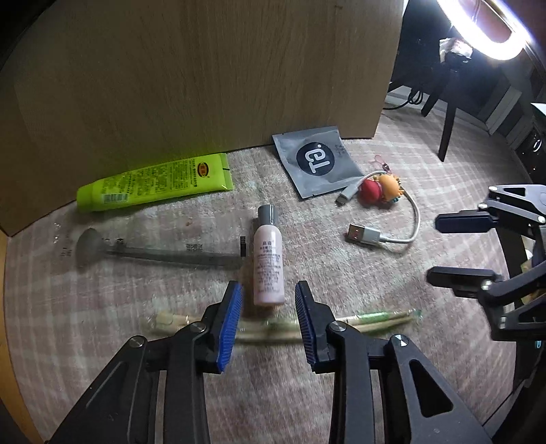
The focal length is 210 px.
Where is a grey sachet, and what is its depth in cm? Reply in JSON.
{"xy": [317, 159], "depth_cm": 19.0}
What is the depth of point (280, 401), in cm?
10.7
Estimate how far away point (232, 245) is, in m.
0.151
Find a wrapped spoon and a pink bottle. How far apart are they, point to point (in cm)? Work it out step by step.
Wrapped spoon: pixel (150, 253), depth ≈ 13.9 cm
Pink bottle: pixel (268, 265), depth ≈ 13.0 cm
Difference in the image plane ≈ 8.9 cm
Depth difference = 13.9 - 13.0 = 0.9 cm
Total distance = sqrt(difference in the image plane^2 + depth difference^2) = sqrt(8.9^2 + 0.9^2) = 8.9 cm
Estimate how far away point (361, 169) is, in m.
0.202
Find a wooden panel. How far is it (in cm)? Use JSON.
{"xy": [205, 68], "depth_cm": 11.7}
